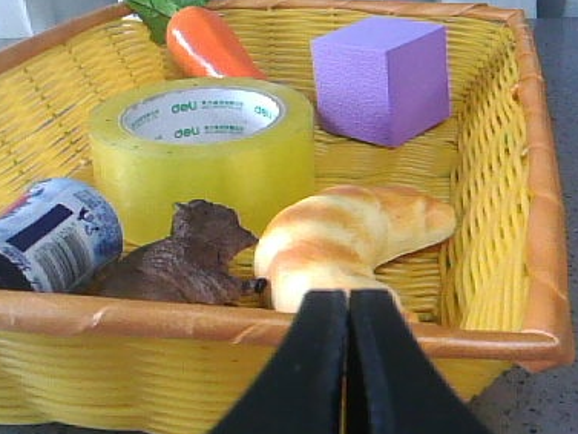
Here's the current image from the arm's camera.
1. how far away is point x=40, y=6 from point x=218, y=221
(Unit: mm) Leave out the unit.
524
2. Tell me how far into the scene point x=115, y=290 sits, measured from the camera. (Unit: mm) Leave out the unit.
295
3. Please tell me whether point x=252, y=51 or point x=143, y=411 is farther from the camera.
point x=252, y=51
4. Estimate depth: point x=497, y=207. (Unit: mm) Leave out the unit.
289
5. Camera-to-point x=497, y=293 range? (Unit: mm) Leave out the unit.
231
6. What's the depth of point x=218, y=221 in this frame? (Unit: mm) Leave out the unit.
312
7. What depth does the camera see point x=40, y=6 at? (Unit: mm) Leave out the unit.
745
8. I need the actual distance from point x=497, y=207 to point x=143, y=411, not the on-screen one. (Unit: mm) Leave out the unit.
148
